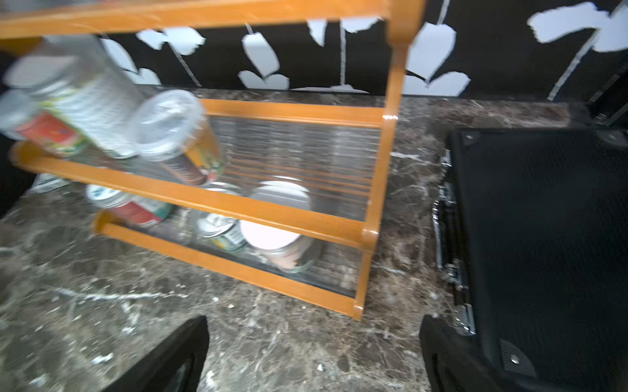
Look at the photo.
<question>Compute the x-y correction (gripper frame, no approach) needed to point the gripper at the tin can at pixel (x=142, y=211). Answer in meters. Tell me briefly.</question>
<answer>Move 0.283 m left and 0.090 m down.</answer>
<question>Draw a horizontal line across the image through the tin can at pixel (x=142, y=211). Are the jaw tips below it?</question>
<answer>Yes.</answer>
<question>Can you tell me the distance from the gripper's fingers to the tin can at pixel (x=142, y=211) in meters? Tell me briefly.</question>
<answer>Approximately 0.392 m.</answer>
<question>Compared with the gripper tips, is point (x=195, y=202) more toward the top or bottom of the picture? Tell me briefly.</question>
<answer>Point (x=195, y=202) is nearer the top of the picture than the gripper tips.</answer>
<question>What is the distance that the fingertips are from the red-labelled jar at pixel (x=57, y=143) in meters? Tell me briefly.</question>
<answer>Around 0.401 m, I'd say.</answer>
